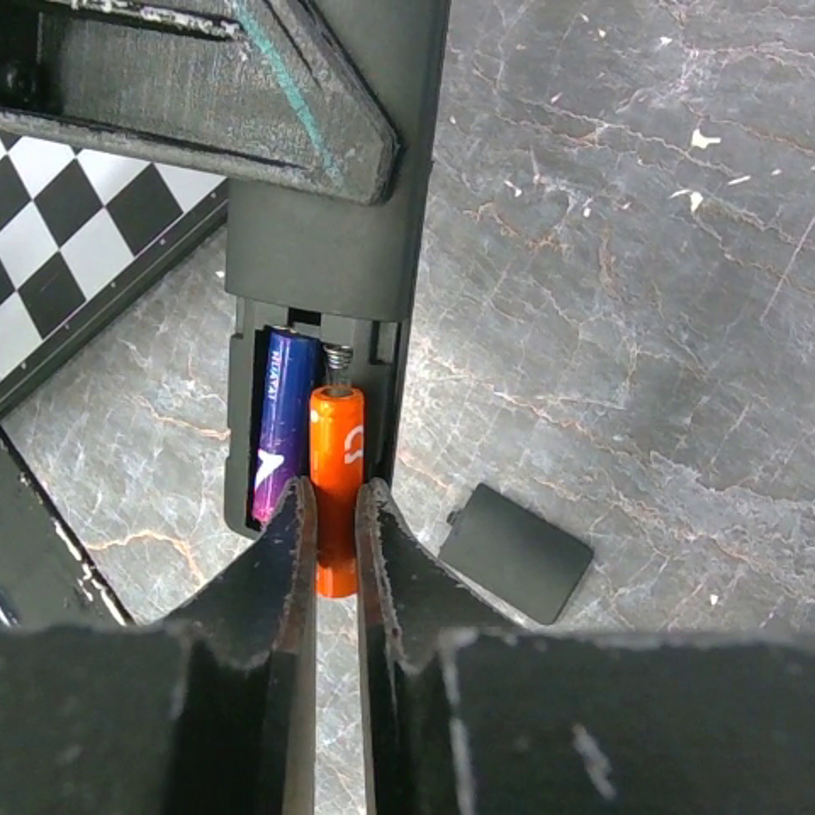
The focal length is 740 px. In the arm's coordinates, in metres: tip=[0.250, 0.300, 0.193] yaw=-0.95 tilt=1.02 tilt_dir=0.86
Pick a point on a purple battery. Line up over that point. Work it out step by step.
Purple battery: at (281, 425)
Spot straight below the gripper: (495, 481)
Gap right in the picture ≈ -0.010 m
Gap up in the picture ≈ 0.013 m
Picture right, in the arm's axes = (cos(yaw), sin(yaw)) = (cos(-0.95), sin(-0.95)) = (0.582, -0.813)
Picture up, in the arm's axes = (-sin(yaw), cos(yaw)) = (0.813, 0.582)
Move = gap right * picture right + gap up * picture up = -0.010 * (0.582, -0.813) + 0.013 * (0.813, 0.582) = (0.005, 0.016) m
Target = tip + move = (0.250, 0.300) + (0.005, 0.016) = (0.255, 0.316) m
Distance to move = sqrt(0.005^2 + 0.016^2) = 0.017 m
Lined up to begin with (within 0.02 m)? 0.017 < 0.02, so yes
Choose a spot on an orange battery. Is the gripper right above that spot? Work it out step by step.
Orange battery: at (337, 445)
Spot straight below the gripper: (495, 481)
Gap right in the picture ≈ 0.005 m (measured parallel to the ground, though from here the point appears left of the landing spot)
Gap up in the picture ≈ 0.009 m
Picture right, in the arm's axes = (cos(yaw), sin(yaw)) = (cos(-0.95), sin(-0.95)) = (0.582, -0.813)
Picture up, in the arm's axes = (-sin(yaw), cos(yaw)) = (0.813, 0.582)
Move = gap right * picture right + gap up * picture up = 0.005 * (0.582, -0.813) + 0.009 * (0.813, 0.582) = (0.010, 0.001) m
Target = tip + move = (0.250, 0.300) + (0.010, 0.001) = (0.260, 0.301) m
Distance to move = sqrt(0.010^2 + 0.001^2) = 0.010 m
Lined up (within 0.02 m)? 0.010 < 0.02, so yes
